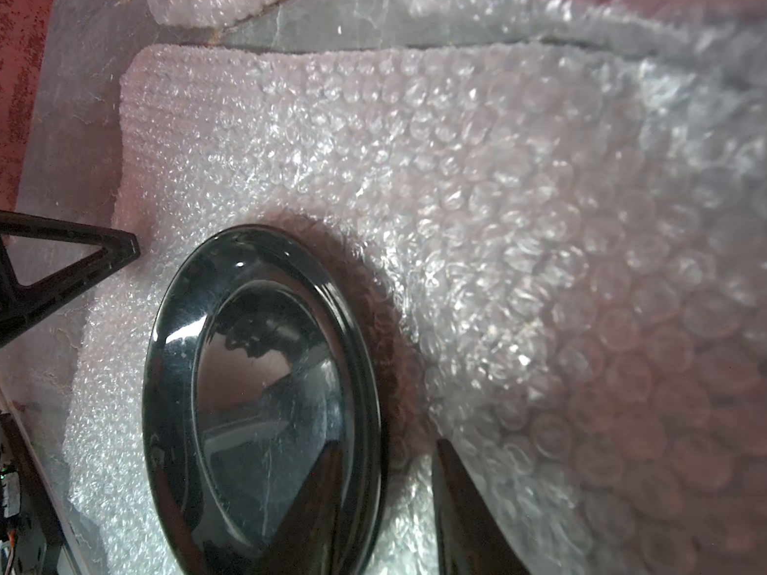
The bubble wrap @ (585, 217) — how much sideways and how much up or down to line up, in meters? 0.058 metres right, 0.059 metres up
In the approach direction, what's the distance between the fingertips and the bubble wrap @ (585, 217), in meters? 0.030 metres
